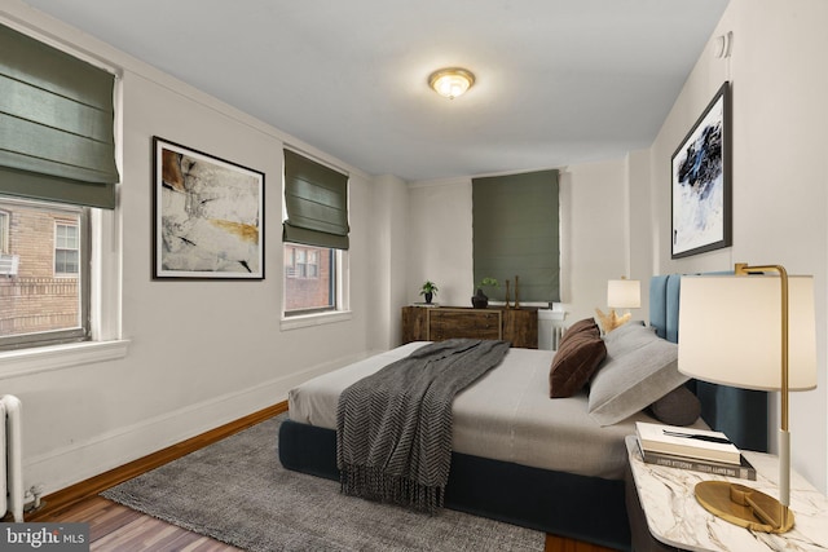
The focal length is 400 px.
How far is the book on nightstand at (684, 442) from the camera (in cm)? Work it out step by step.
Edges: (637, 436), (739, 450)
Real size ≈ 34.5 cm
Apparent size = √((739 − 637)² + (450 − 436)²) = 103 px
Distance from the camera = focal length × real size / apparent size = 400 × 34.5 / 103 = 134.0 cm
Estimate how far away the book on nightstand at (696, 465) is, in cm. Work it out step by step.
Edges: (639, 451), (755, 469)
Real size ≈ 37.1 cm
Apparent size = √((755 − 639)² + (469 − 451)²) = 117 px
Distance from the camera = focal length × real size / apparent size = 400 × 37.1 / 117 = 126.8 cm
